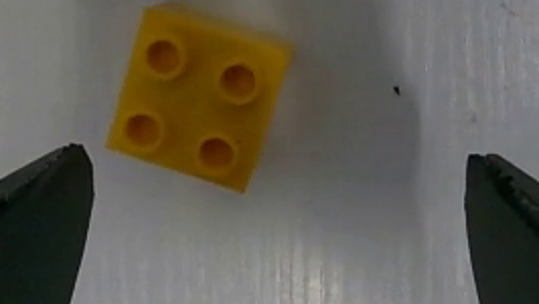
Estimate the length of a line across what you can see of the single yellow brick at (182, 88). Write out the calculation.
Actual span ≈ 3.2 cm
Opposite edges: (127, 71), (272, 118)
Apparent span = sqrt((272 - 127)^2 + (118 - 71)^2) = 152 px
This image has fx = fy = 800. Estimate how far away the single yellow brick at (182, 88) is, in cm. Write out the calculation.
Depth = focal length * actual span / apparent span = 800 * 3.2 / 152 = 16.8 cm
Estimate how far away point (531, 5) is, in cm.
17.6
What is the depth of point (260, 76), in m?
0.163
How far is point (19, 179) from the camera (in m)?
0.126
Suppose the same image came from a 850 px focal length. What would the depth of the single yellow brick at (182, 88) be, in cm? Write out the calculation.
Depth = focal length * actual span / apparent span = 850 * 3.2 / 152 = 17.9 cm
